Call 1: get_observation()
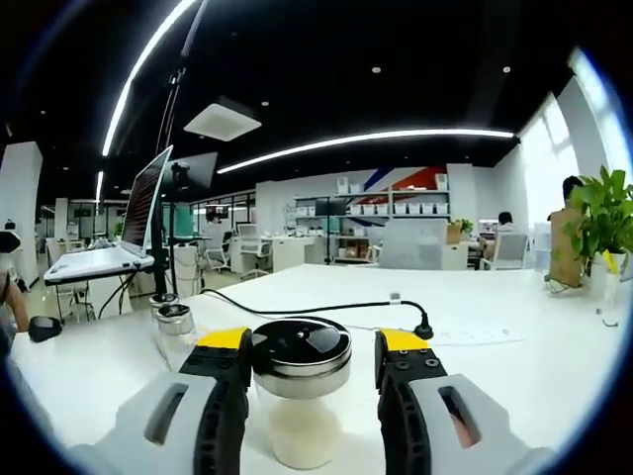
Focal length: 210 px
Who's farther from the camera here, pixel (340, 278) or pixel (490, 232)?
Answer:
The more distant is pixel (490, 232).
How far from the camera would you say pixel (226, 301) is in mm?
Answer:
Approximately 474 millimetres.
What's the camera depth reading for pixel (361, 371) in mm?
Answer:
218 millimetres.
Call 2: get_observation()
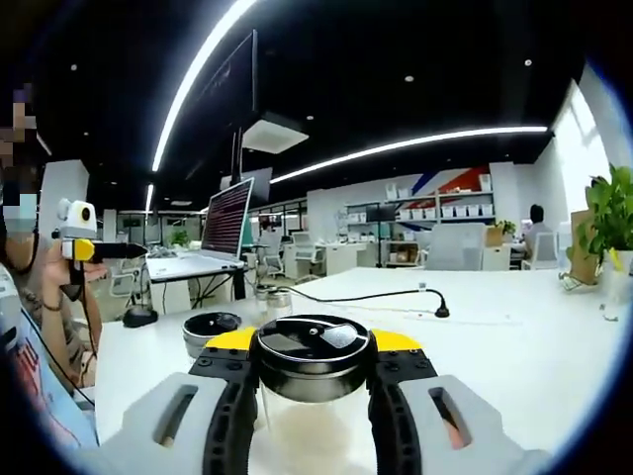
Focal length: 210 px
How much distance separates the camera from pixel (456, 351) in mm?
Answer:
Its depth is about 236 millimetres.
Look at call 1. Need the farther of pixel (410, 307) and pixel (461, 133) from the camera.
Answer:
Pixel (461, 133) is further.
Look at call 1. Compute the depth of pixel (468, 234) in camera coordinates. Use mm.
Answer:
Roughly 2318 millimetres from the viewpoint.
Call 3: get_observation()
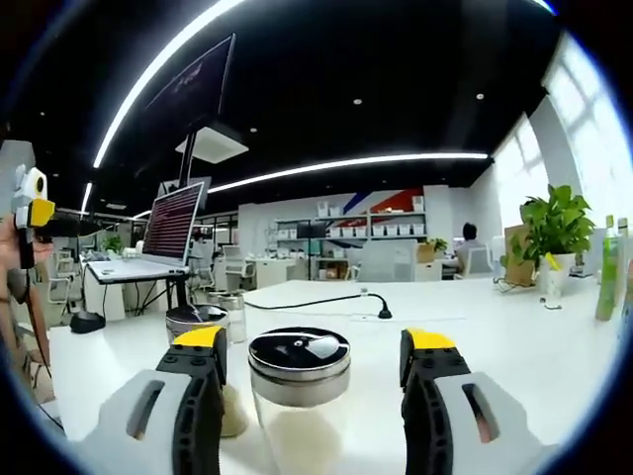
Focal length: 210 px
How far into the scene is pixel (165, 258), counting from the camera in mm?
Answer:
500 millimetres from the camera.
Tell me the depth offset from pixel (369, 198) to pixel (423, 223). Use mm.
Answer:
-743 millimetres, approximately.
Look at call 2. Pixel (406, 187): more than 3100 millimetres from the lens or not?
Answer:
Yes.
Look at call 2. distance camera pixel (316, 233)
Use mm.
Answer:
Its depth is about 5532 millimetres.
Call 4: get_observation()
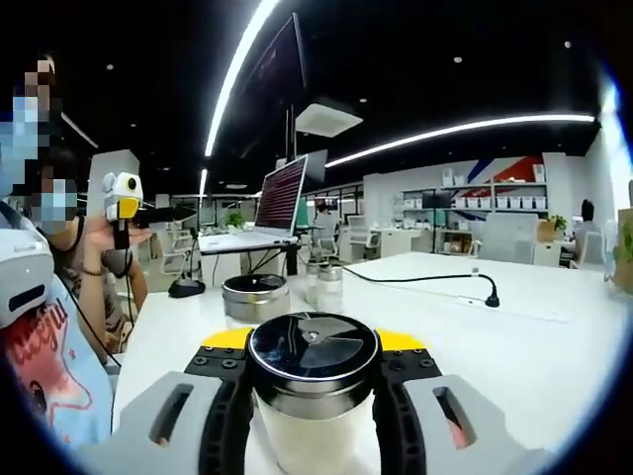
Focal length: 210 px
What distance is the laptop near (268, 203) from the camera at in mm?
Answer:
Looks like 755 millimetres.
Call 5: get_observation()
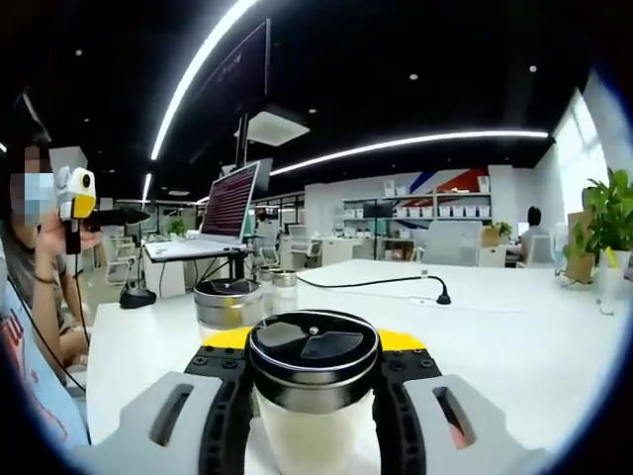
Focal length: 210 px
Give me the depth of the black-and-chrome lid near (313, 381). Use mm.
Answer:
It's roughly 61 millimetres from the lens.
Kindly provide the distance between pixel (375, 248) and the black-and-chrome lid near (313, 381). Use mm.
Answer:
4185 millimetres or so.
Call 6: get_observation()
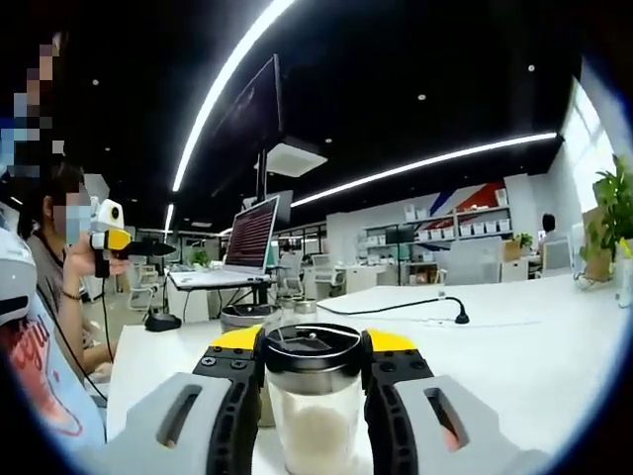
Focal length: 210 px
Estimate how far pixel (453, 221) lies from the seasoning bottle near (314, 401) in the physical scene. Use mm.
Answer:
The distance is about 5275 millimetres.
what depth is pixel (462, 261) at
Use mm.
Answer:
Depth: 1225 millimetres.
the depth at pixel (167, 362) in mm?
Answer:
223 millimetres or so.
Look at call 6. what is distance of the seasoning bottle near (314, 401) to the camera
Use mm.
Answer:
Roughly 84 millimetres from the viewpoint.
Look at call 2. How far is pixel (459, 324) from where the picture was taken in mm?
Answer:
It's roughly 324 millimetres from the lens.
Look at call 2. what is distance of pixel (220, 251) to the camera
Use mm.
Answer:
617 millimetres.
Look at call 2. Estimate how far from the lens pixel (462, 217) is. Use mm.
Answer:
Roughly 3802 millimetres from the viewpoint.
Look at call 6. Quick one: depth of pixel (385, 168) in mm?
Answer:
The camera is 3816 millimetres from pixel (385, 168).
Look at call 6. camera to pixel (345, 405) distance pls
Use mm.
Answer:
Close to 86 millimetres.
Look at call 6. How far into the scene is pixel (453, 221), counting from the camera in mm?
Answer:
About 4166 millimetres.
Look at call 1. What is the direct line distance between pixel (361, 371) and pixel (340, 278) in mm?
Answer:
About 526 millimetres.
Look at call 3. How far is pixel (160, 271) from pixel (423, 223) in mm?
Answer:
Around 5101 millimetres.
